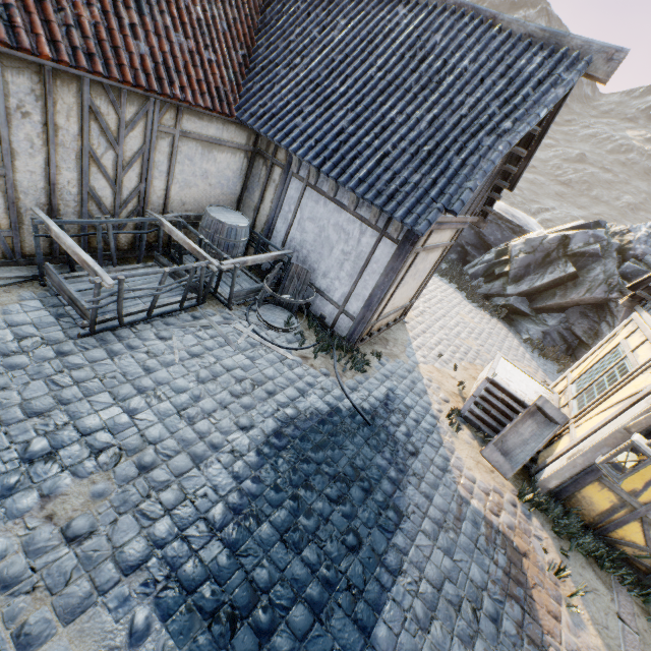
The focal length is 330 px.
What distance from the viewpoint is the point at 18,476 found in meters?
3.11

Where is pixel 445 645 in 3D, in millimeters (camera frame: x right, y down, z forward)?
(1270, 3400, 3459)

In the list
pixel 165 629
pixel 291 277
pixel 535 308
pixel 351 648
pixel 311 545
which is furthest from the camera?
pixel 535 308

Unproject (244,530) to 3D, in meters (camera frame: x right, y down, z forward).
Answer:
(-0.88, 2.23, 3.54)

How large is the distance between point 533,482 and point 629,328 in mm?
4291

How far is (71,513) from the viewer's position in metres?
3.06

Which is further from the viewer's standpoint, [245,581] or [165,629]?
[245,581]

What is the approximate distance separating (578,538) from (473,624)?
2808mm

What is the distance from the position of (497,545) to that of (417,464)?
58.1 inches

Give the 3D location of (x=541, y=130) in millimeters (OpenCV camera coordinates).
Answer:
(4083, -3679, 6148)

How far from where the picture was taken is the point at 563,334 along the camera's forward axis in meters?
12.1

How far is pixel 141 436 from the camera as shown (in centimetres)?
386

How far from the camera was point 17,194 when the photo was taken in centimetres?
455

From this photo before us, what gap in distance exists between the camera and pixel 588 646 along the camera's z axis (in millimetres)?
4082

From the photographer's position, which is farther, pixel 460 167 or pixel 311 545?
pixel 460 167

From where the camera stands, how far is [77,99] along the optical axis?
14.4ft

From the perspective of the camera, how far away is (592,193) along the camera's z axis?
167ft

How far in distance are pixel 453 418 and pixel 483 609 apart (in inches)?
120

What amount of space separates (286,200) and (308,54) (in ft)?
8.80

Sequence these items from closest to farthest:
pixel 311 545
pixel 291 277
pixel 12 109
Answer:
pixel 311 545 → pixel 12 109 → pixel 291 277

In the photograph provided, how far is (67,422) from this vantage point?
144 inches

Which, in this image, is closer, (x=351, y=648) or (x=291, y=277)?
(x=351, y=648)

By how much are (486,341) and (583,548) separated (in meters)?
6.28
